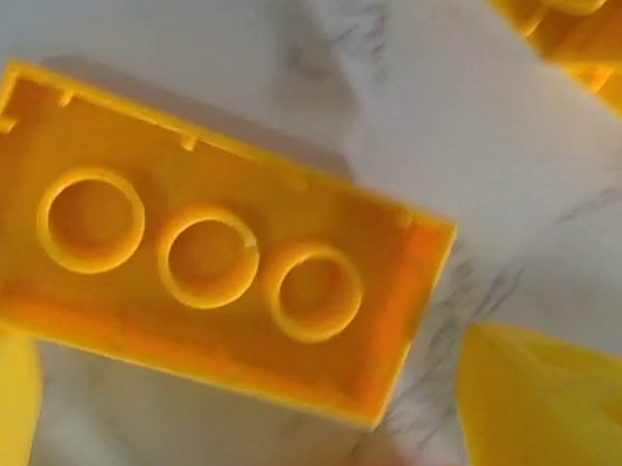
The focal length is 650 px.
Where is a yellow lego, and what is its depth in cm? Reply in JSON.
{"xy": [120, 232], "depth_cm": 8.5}
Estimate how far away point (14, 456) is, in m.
0.09
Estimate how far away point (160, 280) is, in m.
0.09
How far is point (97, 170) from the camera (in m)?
0.08
